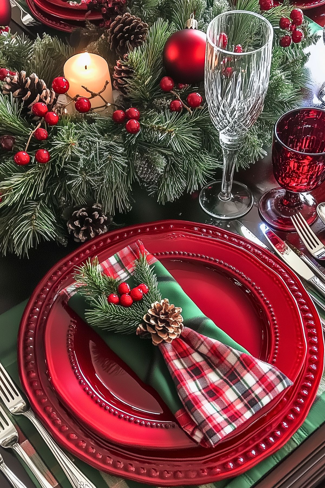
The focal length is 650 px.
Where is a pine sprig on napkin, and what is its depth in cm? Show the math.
Pixel: (109, 285)
Endpoints: (78, 291), (160, 300)
Apparent size = √((160 − 78)² + (300 − 291)²) = 82 px
Physical size ≈ 8.2 cm
Depth = focal length × physical size / apparent size = 650 × 8.2 / 82 = 65.0 cm
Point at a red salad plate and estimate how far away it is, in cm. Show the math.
Pixel: (227, 312)
Endpoints: (61, 398), (285, 285)
Apparent size = √((285 − 61)² + (398 − 285)²) = 251 px
Physical size ≈ 25.2 cm
Depth = focal length × physical size / apparent size = 650 × 25.2 / 251 = 65.3 cm
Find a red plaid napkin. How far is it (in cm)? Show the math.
Pixel: (207, 371)
Endpoints: (110, 258), (246, 418)
Apparent size = √((246 − 110)² + (418 − 258)²) = 210 px
Physical size ≈ 19.5 cm
Depth = focal length × physical size / apparent size = 650 × 19.5 / 210 = 60.4 cm
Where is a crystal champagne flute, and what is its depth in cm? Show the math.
Pixel: (235, 99)
Endpoints: (224, 218), (242, 12)
Apparent size = √((242 − 224)² + (218 − 12)²) = 207 px
Physical size ≈ 22.7 cm
Depth = focal length × physical size / apparent size = 650 × 22.7 / 207 = 71.3 cm
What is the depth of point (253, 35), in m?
0.729
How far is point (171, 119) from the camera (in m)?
0.756
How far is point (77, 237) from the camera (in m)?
0.749
